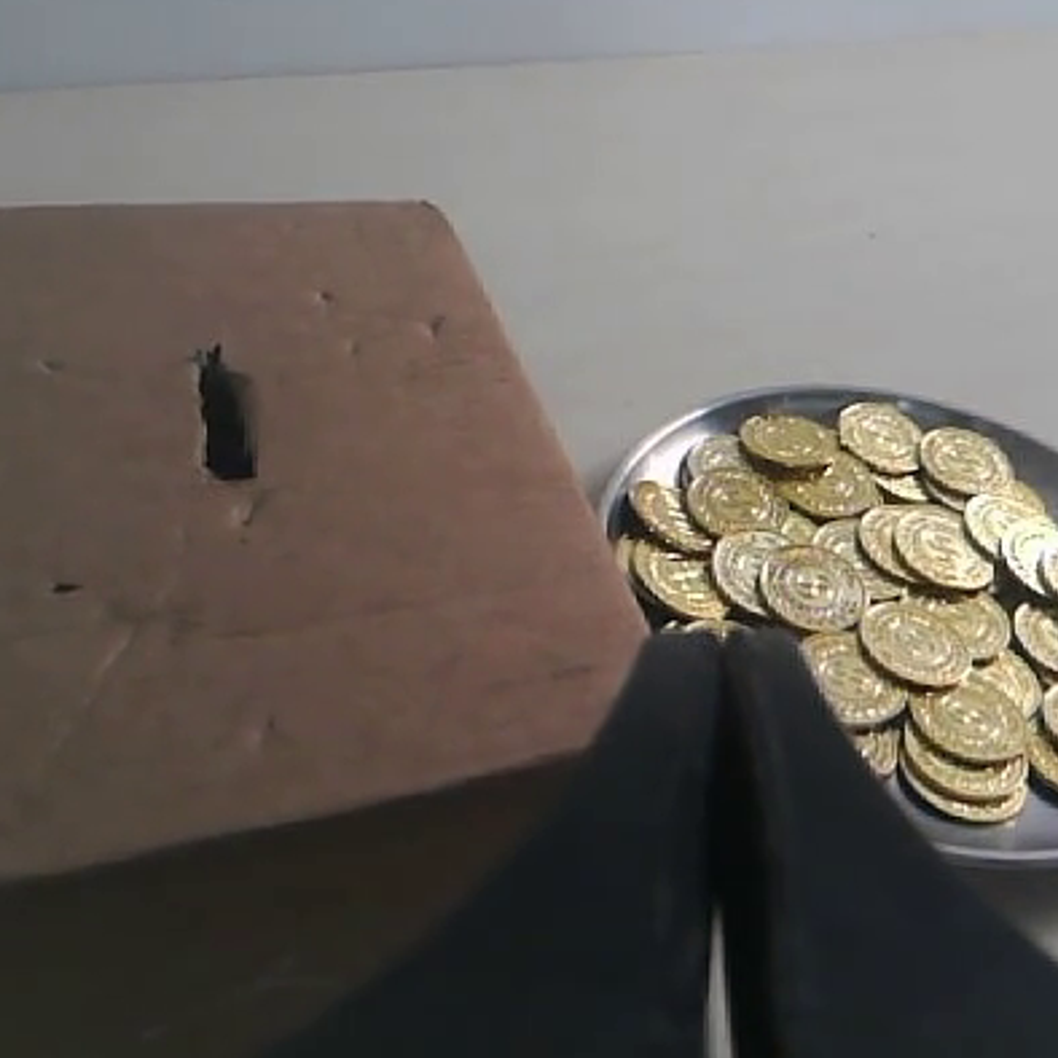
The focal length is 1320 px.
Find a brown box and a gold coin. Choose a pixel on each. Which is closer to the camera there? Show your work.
Brown box: pixel (208, 729), depth ≈ 20.4 cm
Gold coin: pixel (914, 643), depth ≈ 39.7 cm
Compare the depths: 20.4 < 39.7
Closer: brown box
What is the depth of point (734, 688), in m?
0.102
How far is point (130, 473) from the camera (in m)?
0.248
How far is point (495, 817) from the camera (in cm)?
21.0
